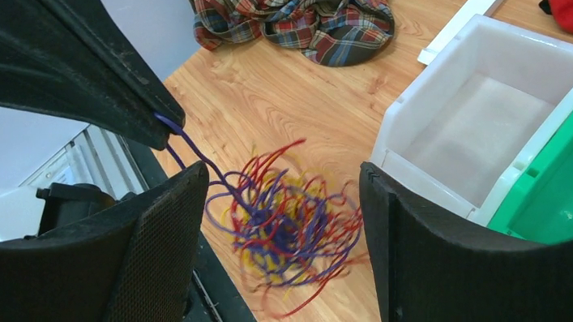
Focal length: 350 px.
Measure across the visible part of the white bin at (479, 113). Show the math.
Real size ≈ 11.9 cm
Opposite edges: (432, 63), (541, 147)
Apparent size = √((541 - 432)² + (147 - 63)²) = 138 px
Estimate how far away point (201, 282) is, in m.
0.40
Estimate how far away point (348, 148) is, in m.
0.41
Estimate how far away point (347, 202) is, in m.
0.38
